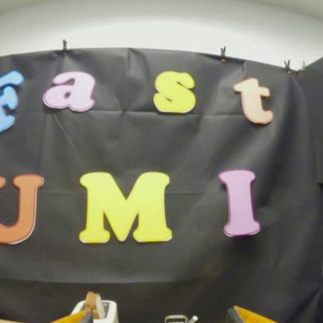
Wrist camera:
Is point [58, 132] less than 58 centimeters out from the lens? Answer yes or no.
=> No.
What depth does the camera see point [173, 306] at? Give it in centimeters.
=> 86
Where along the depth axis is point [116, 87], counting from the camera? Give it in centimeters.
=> 116
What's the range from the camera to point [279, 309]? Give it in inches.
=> 36
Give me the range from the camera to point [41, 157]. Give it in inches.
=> 40
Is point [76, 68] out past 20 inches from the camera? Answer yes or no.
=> Yes.
